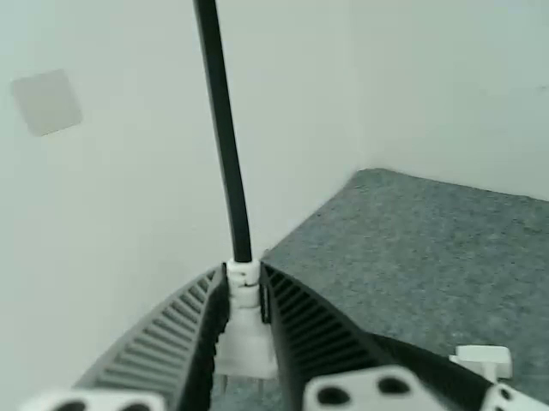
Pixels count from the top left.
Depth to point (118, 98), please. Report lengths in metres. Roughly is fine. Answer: 0.43
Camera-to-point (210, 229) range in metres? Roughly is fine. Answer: 0.57
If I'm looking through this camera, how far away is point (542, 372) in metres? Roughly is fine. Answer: 0.41
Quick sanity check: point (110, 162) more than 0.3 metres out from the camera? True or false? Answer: true
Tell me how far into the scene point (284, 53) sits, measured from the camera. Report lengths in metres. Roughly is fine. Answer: 0.60
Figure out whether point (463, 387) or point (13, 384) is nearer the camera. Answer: point (463, 387)
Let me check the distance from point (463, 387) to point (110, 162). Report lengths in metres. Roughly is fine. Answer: 0.41
